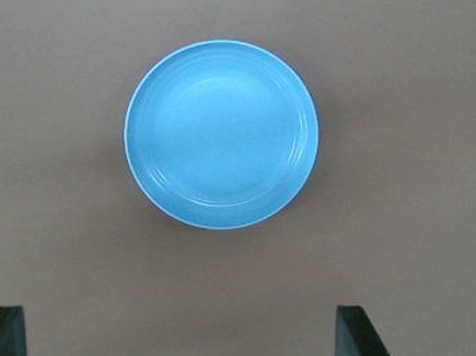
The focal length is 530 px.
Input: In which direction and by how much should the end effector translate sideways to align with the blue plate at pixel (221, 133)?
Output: I'd say 16 mm right.
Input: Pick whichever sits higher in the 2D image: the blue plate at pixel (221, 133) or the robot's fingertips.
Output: The blue plate at pixel (221, 133) is higher in the 2D image.
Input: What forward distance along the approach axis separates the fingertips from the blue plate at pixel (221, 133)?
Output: Close to 394 mm.
